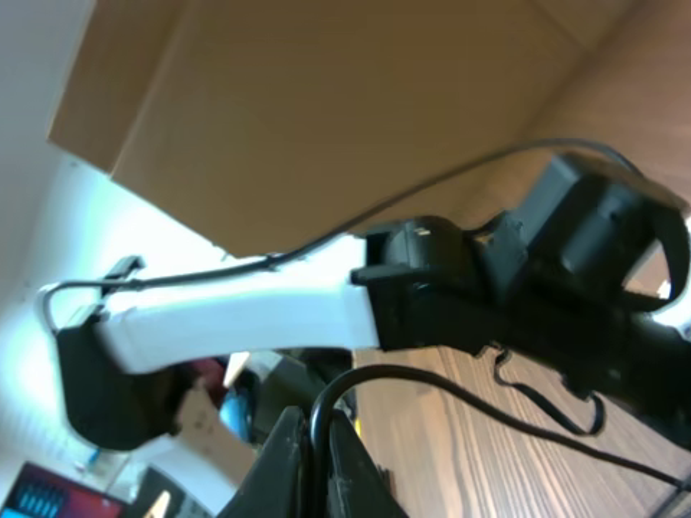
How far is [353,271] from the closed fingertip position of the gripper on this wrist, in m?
0.178

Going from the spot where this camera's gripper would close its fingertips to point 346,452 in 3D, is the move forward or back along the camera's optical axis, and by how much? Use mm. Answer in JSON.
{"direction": "back", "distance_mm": 22}

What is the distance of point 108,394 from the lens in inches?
11.92

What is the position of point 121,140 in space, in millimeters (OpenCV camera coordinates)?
(-427, -227, 861)

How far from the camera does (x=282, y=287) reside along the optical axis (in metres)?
0.275

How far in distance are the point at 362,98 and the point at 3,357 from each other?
2801mm

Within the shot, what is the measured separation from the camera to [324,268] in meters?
0.278

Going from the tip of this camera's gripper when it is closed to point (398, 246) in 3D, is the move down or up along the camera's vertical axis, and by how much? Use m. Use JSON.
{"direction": "up", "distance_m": 0.042}

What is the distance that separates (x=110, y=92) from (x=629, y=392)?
0.893 meters

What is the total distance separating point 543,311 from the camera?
27.5cm

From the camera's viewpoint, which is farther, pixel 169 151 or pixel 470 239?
pixel 169 151

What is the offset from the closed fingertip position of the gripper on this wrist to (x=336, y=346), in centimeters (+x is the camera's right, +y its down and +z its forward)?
(0.0, 1.8, 18.9)

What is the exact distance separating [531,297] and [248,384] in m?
2.537

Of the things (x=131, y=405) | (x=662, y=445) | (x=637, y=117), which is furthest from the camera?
(x=637, y=117)

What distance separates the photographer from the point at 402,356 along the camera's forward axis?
2.580 feet

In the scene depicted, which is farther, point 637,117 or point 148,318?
point 637,117

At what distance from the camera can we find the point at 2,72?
1954 mm

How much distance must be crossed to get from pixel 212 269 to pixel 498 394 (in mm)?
388

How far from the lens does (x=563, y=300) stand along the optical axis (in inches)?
10.89

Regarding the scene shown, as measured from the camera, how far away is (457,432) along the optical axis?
573 millimetres

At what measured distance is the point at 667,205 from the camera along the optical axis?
0.241 meters

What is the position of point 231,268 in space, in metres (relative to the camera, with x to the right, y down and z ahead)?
(-0.074, 0.006, 0.298)

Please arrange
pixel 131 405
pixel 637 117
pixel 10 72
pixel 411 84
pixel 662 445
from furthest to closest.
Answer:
pixel 10 72 > pixel 411 84 > pixel 637 117 > pixel 662 445 > pixel 131 405

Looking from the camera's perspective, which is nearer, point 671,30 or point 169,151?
point 671,30

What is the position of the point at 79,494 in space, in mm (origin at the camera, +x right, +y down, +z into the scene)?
(-781, 692, 1314)

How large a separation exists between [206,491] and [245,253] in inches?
24.22

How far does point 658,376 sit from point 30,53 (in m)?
2.457
